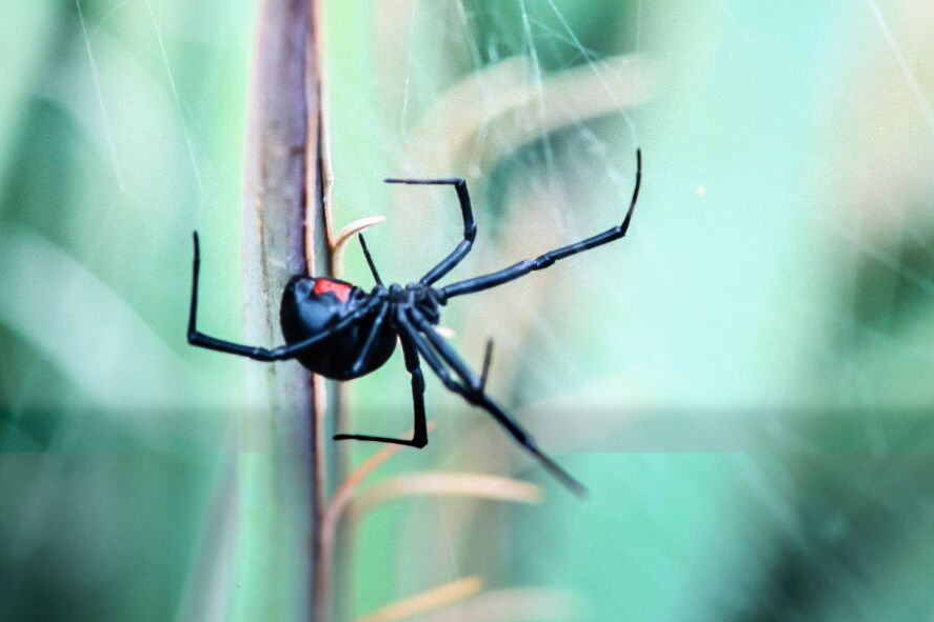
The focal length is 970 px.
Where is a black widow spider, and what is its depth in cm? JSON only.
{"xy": [394, 320], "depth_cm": 7.9}
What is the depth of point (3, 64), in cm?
7.6
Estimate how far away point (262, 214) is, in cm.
6.8
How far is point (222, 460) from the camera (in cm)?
7.8
